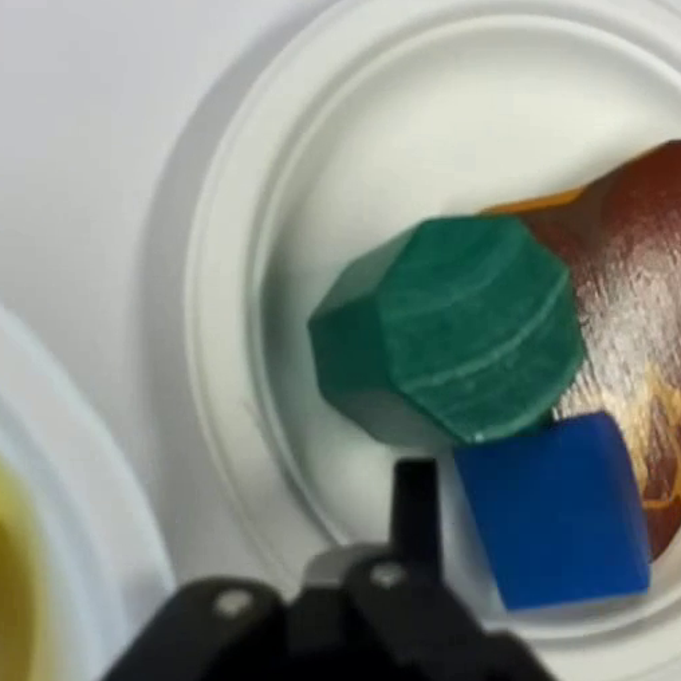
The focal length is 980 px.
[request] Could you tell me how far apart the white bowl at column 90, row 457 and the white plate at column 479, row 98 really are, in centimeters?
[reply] Looks like 12.1 cm.
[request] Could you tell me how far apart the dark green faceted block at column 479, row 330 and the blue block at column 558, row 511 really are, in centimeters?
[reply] Looks like 4.5 cm.
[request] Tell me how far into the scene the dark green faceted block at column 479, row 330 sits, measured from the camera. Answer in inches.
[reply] Its depth is about 6.6 in.
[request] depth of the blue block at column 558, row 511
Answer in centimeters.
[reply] About 19.3 cm.
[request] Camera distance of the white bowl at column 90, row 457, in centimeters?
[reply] Approximately 12.5 cm.
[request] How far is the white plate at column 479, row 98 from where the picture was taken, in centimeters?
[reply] Around 20.6 cm.
